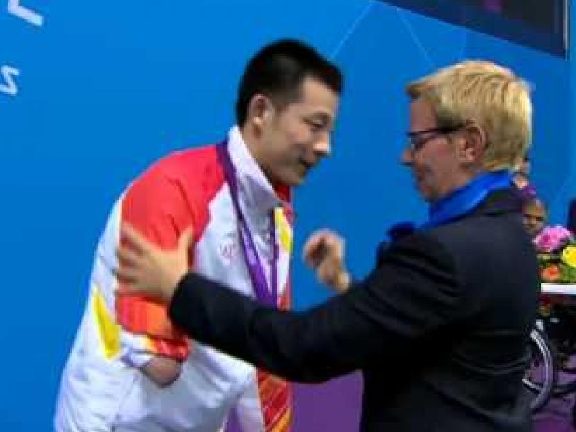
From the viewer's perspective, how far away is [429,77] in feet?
4.70

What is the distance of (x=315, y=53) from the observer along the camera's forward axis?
1654 millimetres

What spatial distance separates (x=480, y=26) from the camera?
16.9 feet

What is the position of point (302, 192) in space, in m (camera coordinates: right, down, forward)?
(0.07, -0.11, 4.12)

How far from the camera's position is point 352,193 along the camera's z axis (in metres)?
4.42

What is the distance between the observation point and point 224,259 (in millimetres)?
1623

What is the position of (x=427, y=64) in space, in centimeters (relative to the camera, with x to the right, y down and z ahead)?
(73, -79, 481)

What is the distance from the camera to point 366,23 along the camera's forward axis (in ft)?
14.2

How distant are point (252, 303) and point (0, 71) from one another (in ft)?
6.38

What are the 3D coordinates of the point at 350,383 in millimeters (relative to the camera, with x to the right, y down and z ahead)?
(136, 362, 2000)

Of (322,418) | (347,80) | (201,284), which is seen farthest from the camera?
(347,80)

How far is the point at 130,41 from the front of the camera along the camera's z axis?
329cm

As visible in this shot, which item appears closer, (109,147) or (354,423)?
(354,423)

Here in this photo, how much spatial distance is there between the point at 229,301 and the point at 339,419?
2.19ft

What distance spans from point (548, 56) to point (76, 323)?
373 cm

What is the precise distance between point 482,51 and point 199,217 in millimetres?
3929

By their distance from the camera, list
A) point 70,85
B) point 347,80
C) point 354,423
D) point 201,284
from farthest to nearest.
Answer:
point 347,80 > point 70,85 > point 354,423 > point 201,284

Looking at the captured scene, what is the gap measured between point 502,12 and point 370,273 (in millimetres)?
4360

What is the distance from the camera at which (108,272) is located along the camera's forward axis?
5.51 ft

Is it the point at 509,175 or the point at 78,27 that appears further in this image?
the point at 78,27

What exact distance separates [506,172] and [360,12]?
3.02 metres

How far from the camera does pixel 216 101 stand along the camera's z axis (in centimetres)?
359
